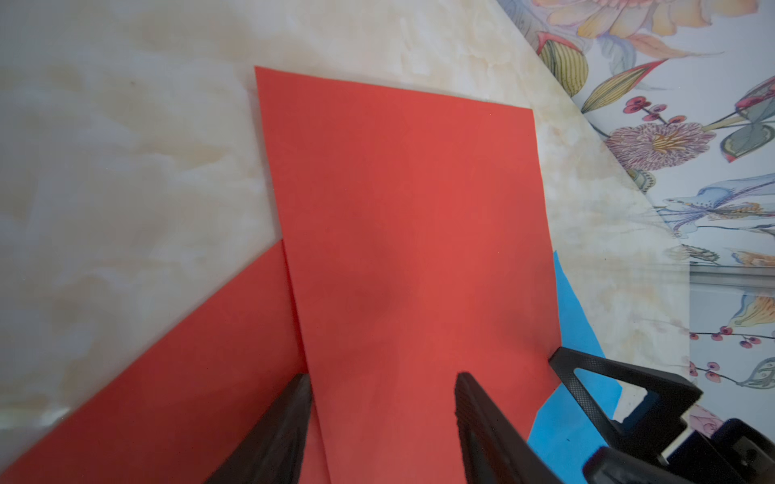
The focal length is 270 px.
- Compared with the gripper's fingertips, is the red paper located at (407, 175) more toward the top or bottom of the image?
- top
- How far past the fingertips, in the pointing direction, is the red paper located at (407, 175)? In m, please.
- 0.064 m
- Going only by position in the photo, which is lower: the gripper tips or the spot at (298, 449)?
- the spot at (298, 449)
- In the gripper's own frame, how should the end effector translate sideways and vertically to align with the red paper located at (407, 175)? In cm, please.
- right 1.1 cm, up 5.4 cm
